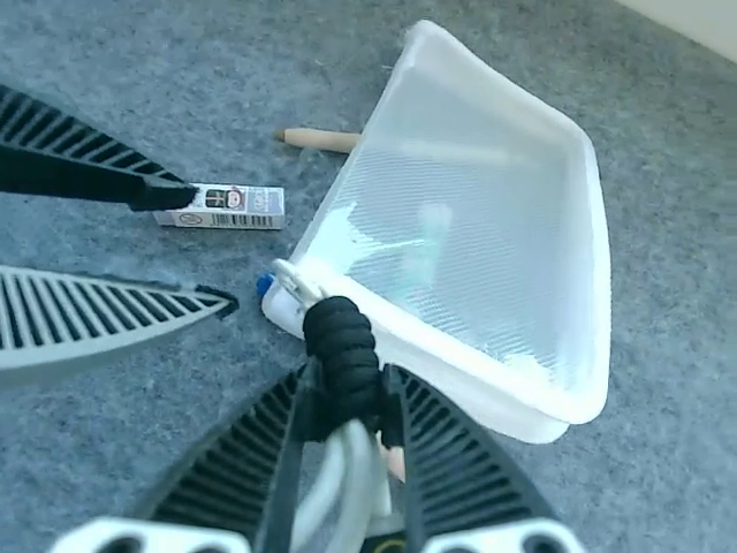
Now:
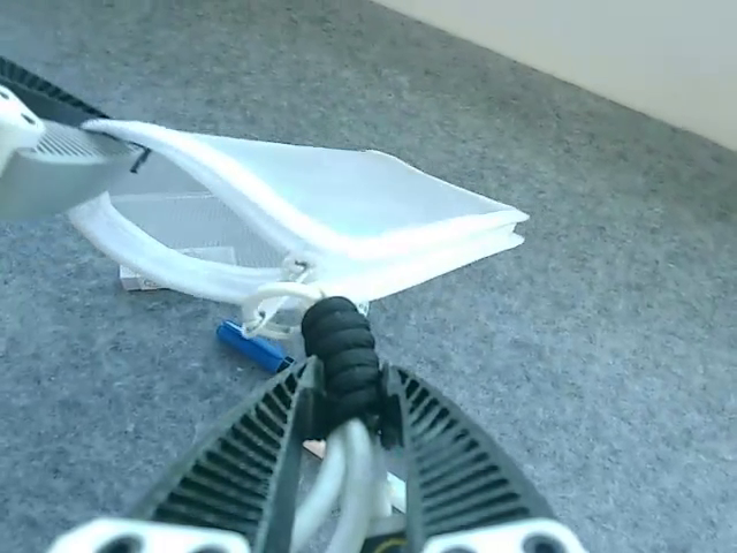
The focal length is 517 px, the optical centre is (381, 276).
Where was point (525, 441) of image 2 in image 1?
[607, 461]
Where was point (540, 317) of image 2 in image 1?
[635, 312]
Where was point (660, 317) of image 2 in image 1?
out of view
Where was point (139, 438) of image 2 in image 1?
[160, 398]
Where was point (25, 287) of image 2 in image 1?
[48, 208]
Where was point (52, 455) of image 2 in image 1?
[60, 405]
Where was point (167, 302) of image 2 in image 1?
[204, 243]
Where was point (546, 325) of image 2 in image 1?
[641, 323]
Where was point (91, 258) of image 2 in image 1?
hidden
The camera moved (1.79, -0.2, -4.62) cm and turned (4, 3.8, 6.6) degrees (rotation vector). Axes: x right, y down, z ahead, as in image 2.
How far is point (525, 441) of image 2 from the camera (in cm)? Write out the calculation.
Match in image 1: (607, 461)
Lens distortion: small
With the camera's turn undone = (607, 461) rotated by (-4, -3.8, -6.6) degrees = (594, 471)
Shift in x = 594 - 525 = 69 px
Pixels from centre = 594 - 381 = 213 px
Depth = (focal length * move right - pixels from centre * move ahead) / shift = (517 * 1.79 - 213 * (-4.62)) / 69 = (925.43 - (-984.06)) / 69 = 1909.49 / 69 = 27.7 cm
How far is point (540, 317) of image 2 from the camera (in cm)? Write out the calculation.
Match in image 1: (635, 312)
Lens distortion: small
With the camera's turn undone = (635, 312) rotated by (-4, -3.8, -6.6) degrees = (599, 320)
Shift in x = 599 - 540 = 59 px
Pixels from centre = 599 - 381 = 218 px
Depth = (focal length * move right - pixels from centre * move ahead) / shift = (517 * 1.79 - 218 * (-4.62)) / 59 = (925.43 - (-1007.16)) / 59 = 1932.59 / 59 = 32.8 cm
